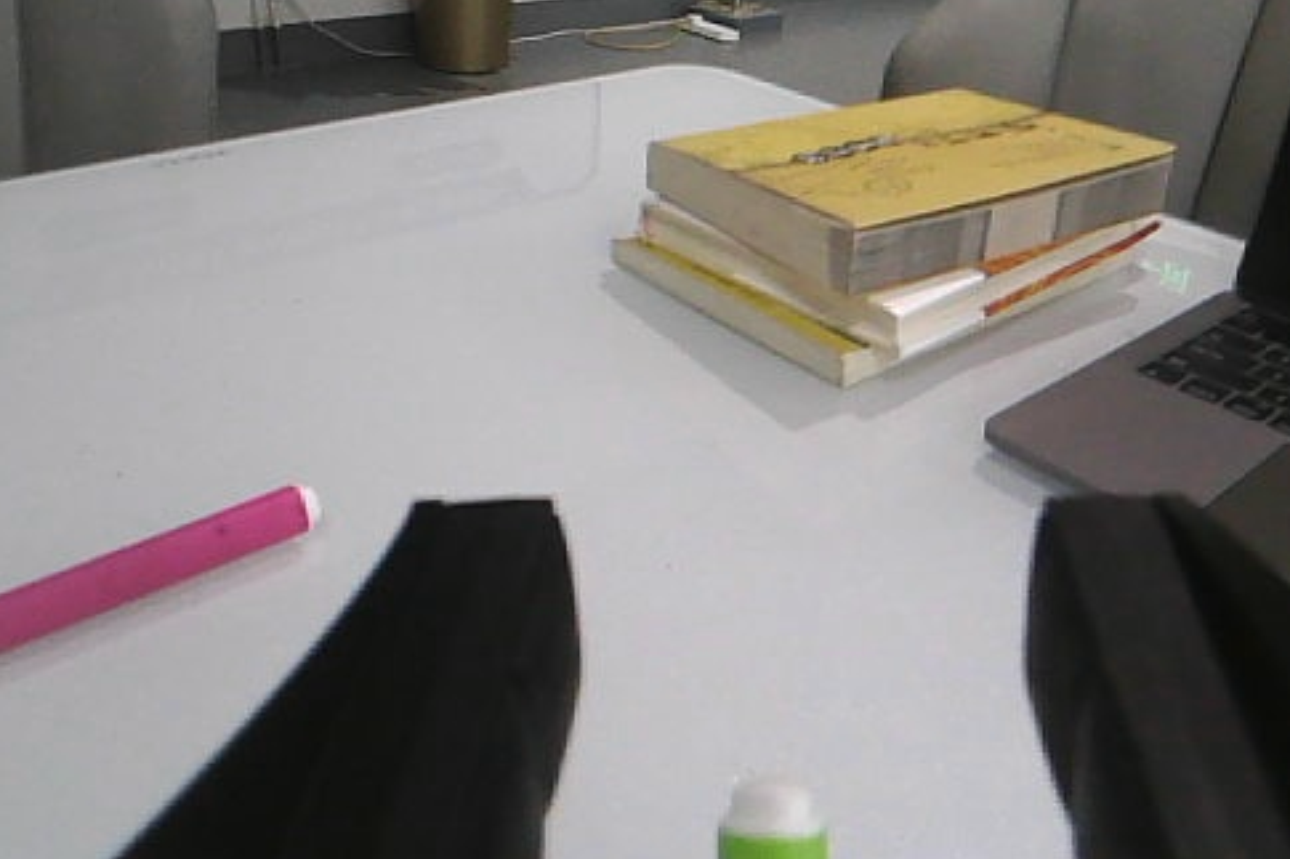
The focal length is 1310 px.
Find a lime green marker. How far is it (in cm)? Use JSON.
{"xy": [772, 852], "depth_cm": 17.3}
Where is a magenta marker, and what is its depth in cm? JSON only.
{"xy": [6, 620], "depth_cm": 35.3}
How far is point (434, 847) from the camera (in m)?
0.074
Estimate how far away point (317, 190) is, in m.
0.690
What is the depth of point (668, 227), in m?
0.601
